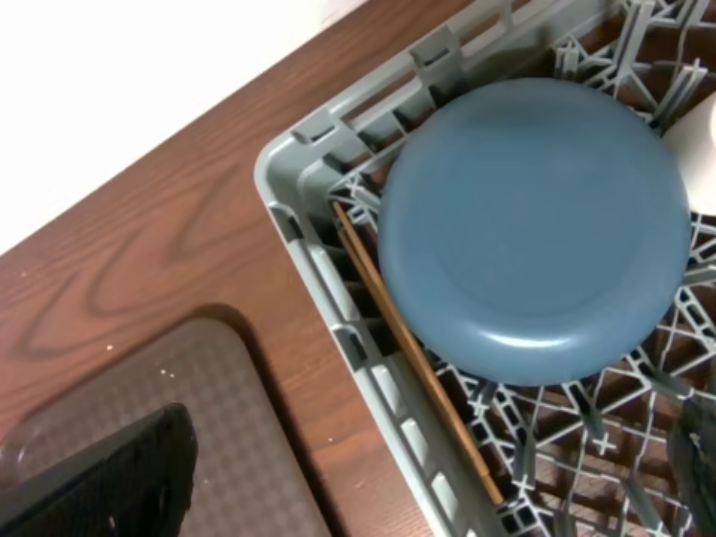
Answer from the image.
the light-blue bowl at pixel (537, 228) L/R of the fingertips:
Right
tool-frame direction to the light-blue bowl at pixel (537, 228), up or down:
Down
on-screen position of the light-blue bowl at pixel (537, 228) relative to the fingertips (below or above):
Above
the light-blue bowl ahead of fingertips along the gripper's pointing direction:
7.3 inches
